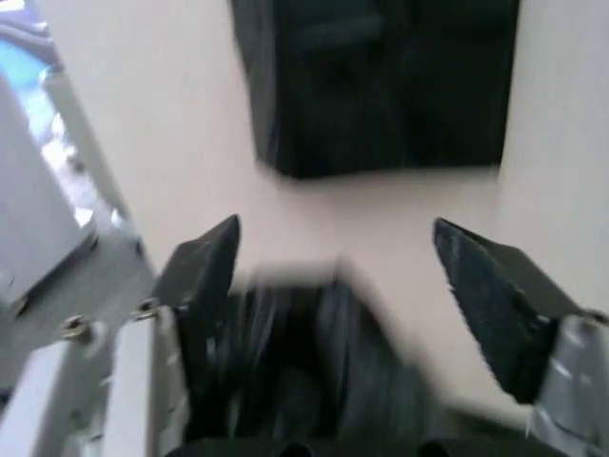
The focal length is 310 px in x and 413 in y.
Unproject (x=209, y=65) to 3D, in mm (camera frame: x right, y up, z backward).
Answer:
(-122, 168, -417)

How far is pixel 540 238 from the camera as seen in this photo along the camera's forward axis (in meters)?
0.32

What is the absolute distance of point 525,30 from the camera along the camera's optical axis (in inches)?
10.13

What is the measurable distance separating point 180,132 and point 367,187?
0.30 metres

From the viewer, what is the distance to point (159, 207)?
0.61 m

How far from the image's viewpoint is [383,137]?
0.31 metres

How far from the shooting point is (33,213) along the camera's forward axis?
1.04 m

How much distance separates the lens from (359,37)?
0.28 m

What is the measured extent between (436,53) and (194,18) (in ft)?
0.98

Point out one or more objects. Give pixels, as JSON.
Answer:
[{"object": "blurred bag", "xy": [304, 371]}]

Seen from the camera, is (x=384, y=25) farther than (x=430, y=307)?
No

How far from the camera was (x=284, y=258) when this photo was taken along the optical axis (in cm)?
52.9

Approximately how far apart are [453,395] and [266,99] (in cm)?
45.2

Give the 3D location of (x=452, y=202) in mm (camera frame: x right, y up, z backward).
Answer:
(176, 25, -355)

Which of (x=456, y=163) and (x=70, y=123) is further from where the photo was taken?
(x=70, y=123)

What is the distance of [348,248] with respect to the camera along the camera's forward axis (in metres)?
0.46

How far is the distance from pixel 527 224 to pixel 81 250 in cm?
146.0
